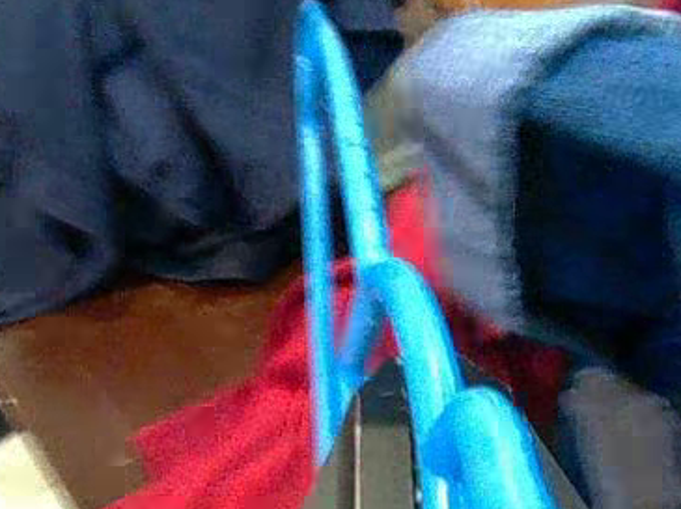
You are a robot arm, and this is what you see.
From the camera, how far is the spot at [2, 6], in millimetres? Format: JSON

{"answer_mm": 465}

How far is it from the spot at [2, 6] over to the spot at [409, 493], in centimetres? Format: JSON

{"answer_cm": 47.8}

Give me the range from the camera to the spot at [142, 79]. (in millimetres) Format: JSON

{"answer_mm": 475}

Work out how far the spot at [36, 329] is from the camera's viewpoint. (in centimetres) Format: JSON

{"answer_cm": 52.8}

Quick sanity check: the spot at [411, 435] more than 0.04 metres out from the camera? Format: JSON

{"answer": true}

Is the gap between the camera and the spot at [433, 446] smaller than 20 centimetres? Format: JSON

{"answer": true}

